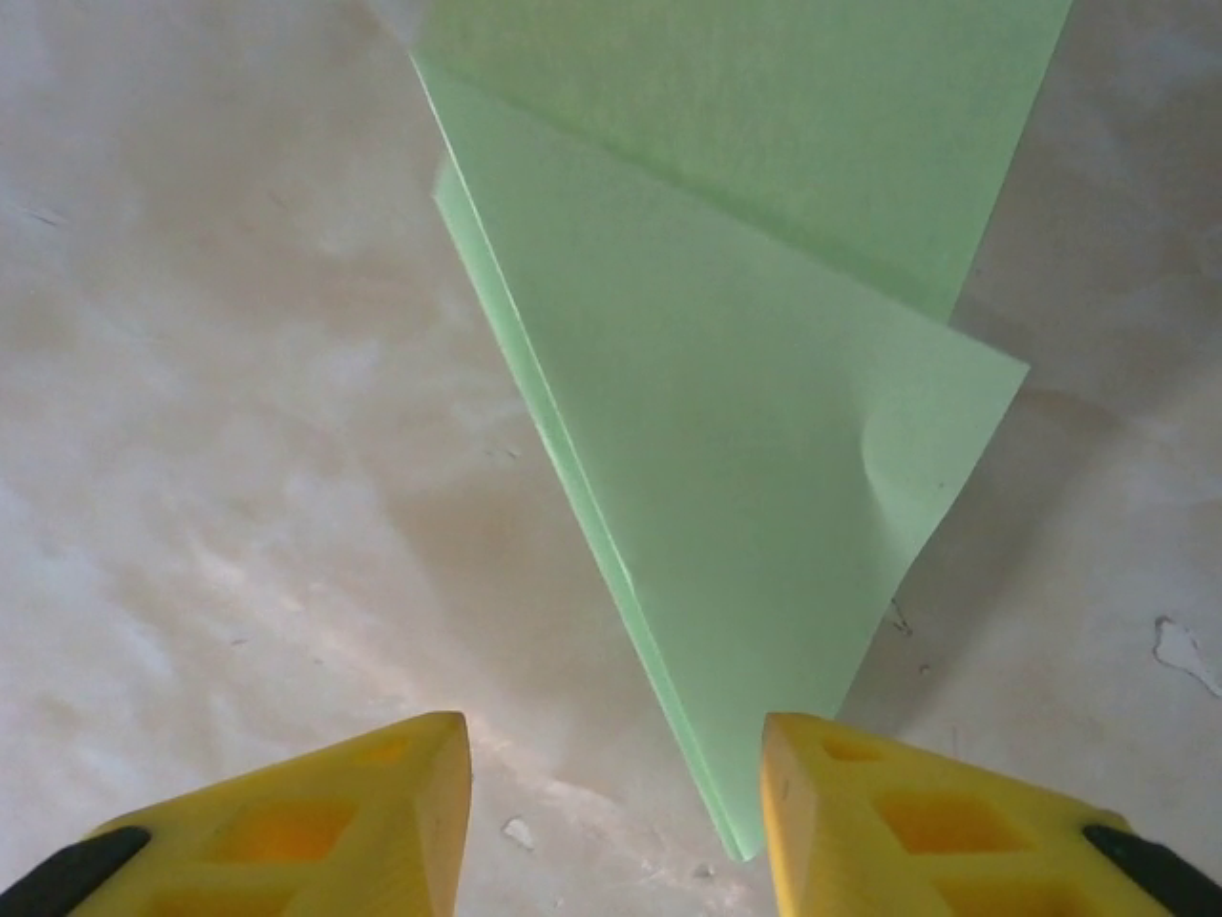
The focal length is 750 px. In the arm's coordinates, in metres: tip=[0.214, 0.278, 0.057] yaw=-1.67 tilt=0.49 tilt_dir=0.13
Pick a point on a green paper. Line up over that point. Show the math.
Green paper: at (850, 125)
Spot straight below the gripper: (644, 662)
Gap right in the picture ~ 0.038 m
Gap up in the picture ~ 0.098 m
Picture right, in the arm's axes = (cos(yaw), sin(yaw)) = (cos(-1.67), sin(-1.67)) = (-0.099, -0.995)
Picture up, in the arm's axes = (-sin(yaw), cos(yaw)) = (0.995, -0.099)
Move = gap right * picture right + gap up * picture up = 0.038 * (-0.099, -0.995) + 0.098 * (0.995, -0.099) = (0.094, -0.048) m
New position = tip + move = (0.214, 0.278) + (0.094, -0.048) = (0.308, 0.230) m
Length of the move = sqrt(0.094**2 + (-0.048)**2) = 0.106 m
Already lined up (within 0.02 m)? 0.106 >= 0.02, so no
